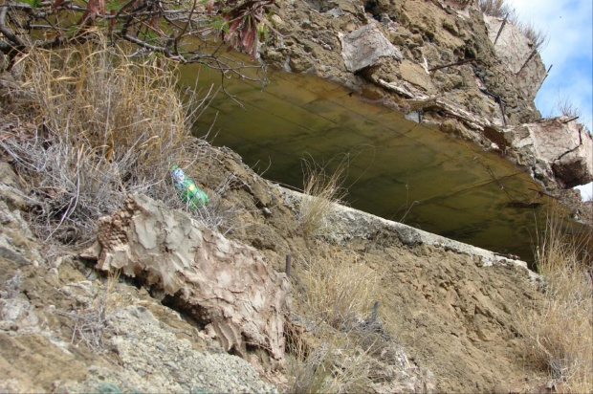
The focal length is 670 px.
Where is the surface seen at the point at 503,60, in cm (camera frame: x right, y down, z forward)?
(303, -199, 978)

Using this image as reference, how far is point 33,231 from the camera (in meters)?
3.15

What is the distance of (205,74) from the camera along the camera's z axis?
5664mm

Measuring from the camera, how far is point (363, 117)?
634cm

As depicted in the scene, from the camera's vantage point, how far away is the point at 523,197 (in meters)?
7.70

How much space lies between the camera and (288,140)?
6832mm

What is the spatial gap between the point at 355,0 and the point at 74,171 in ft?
13.7

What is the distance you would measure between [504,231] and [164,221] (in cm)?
638

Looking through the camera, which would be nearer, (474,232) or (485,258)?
(485,258)

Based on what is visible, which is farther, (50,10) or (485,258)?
(485,258)

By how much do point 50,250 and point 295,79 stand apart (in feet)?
10.7

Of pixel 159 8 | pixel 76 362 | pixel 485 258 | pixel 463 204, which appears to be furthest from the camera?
pixel 463 204

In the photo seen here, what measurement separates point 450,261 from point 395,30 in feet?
8.38

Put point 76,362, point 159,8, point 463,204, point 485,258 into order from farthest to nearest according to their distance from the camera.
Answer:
1. point 463,204
2. point 485,258
3. point 159,8
4. point 76,362

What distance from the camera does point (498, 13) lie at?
1275 cm

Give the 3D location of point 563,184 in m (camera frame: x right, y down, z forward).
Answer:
(3.10, -0.15, 7.77)

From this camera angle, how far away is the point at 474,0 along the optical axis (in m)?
9.01

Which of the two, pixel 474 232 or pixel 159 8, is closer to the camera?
pixel 159 8

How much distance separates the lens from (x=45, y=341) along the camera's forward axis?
2418mm

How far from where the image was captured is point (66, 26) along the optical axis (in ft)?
16.0

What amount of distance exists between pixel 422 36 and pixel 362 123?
1.67 meters

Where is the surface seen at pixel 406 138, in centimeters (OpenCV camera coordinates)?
(109, -59, 667)

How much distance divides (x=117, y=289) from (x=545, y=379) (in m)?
3.74
